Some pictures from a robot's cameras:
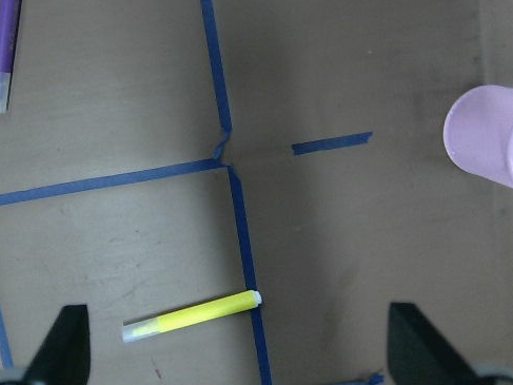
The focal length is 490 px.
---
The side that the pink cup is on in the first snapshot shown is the right.
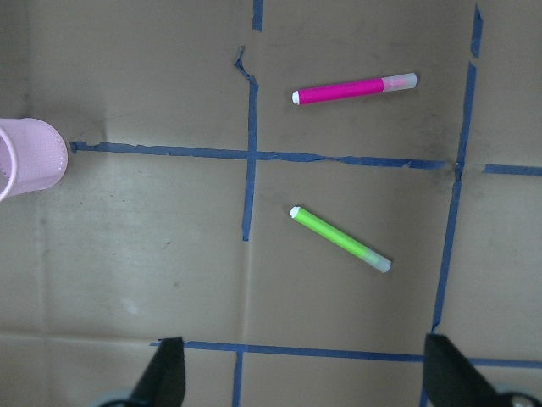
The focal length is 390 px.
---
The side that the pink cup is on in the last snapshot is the left.
